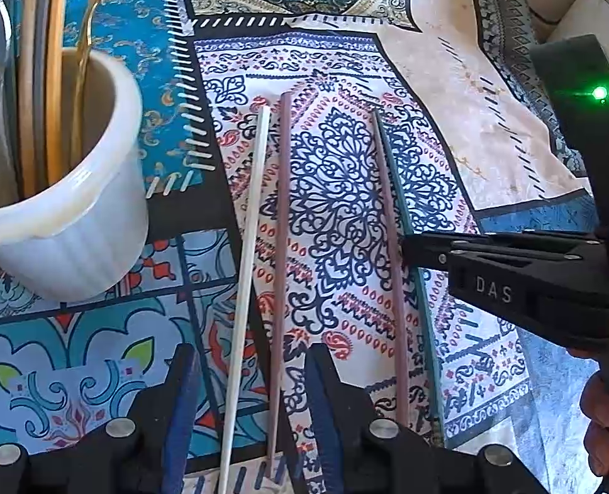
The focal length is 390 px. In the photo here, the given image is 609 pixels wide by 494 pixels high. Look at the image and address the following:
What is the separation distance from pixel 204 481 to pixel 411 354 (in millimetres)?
128

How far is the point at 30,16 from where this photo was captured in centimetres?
10.3

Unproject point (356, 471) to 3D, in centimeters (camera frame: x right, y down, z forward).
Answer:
(1.2, 4.6, 6.9)

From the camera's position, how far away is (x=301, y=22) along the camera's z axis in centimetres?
30.1

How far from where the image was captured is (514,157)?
308mm

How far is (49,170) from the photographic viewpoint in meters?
0.134

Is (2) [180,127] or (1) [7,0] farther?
(2) [180,127]

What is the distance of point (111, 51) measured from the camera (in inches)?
9.55

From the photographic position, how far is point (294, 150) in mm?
241

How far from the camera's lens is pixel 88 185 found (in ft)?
0.334

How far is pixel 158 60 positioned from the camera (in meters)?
0.248

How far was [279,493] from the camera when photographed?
0.158 metres

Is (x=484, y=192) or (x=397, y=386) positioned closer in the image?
(x=397, y=386)

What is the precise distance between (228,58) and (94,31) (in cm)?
12.1

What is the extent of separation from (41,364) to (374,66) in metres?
0.322

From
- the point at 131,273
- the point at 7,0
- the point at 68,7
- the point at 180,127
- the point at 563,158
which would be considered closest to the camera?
the point at 7,0

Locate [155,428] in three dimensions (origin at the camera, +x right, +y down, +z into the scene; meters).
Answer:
(-0.032, 0.040, 0.074)

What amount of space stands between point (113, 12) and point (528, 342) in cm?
42.1

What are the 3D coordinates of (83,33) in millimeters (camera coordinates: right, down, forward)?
(-83, -85, 116)

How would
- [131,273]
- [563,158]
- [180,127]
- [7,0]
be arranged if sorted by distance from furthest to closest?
[563,158]
[180,127]
[131,273]
[7,0]

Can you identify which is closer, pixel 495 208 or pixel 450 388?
pixel 450 388

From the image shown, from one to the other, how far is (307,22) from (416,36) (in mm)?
126

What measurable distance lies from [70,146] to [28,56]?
0.044 meters
